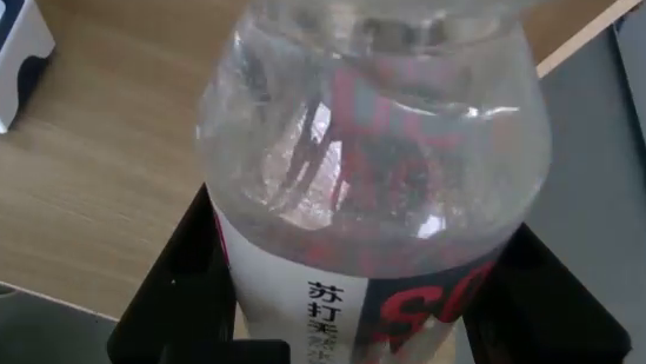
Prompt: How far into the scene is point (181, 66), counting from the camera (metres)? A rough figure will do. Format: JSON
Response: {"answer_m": 0.41}

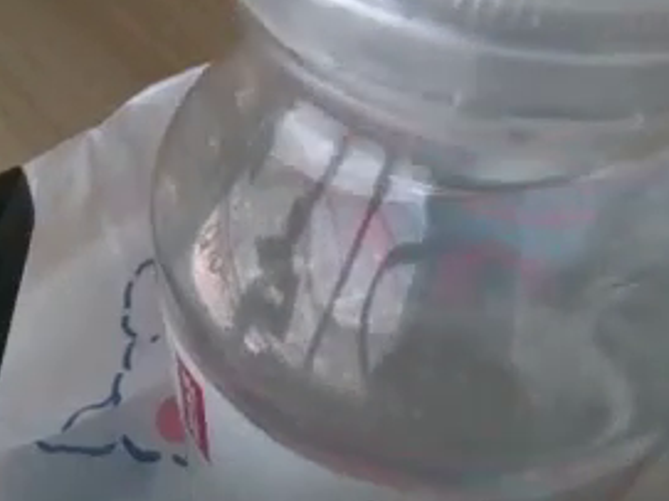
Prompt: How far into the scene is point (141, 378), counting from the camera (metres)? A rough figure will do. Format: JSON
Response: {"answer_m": 0.21}

